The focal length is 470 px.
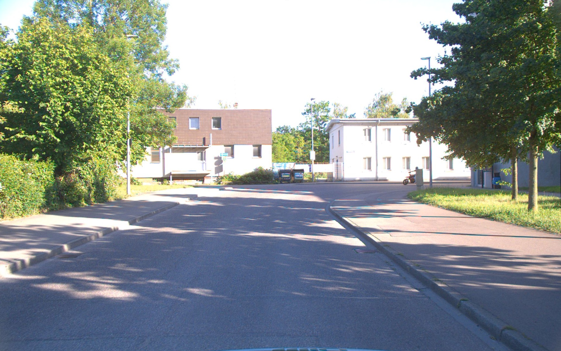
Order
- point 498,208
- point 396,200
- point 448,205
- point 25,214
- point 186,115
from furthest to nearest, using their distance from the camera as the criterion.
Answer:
point 186,115
point 396,200
point 448,205
point 25,214
point 498,208

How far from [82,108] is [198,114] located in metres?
32.0

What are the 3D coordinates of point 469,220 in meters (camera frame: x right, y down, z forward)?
(4.90, 1.22, 12.56)

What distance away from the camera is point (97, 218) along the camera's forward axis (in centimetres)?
1443

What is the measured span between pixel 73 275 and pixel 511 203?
13288mm

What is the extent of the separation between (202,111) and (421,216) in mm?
38594

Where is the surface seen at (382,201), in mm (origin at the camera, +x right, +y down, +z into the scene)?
(4072, 1167, 19833)

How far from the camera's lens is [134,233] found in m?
12.1

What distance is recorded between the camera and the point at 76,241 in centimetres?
1040

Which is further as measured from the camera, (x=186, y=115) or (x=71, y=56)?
(x=186, y=115)

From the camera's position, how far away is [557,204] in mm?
14004

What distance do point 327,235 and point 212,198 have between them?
14259 millimetres

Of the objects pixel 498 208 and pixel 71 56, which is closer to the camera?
pixel 498 208

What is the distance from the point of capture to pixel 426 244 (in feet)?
30.1

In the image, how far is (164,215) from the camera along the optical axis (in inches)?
654

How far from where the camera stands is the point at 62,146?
18287mm

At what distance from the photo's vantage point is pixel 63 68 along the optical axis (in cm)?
1764

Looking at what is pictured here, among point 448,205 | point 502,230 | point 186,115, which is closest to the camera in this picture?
point 502,230

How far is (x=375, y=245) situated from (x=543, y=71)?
6.23 m

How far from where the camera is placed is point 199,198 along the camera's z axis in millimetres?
24755

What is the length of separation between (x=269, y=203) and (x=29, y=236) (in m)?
12.0

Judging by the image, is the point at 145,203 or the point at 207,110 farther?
the point at 207,110

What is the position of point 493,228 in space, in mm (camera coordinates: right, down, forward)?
(4829, 1222, 10910)
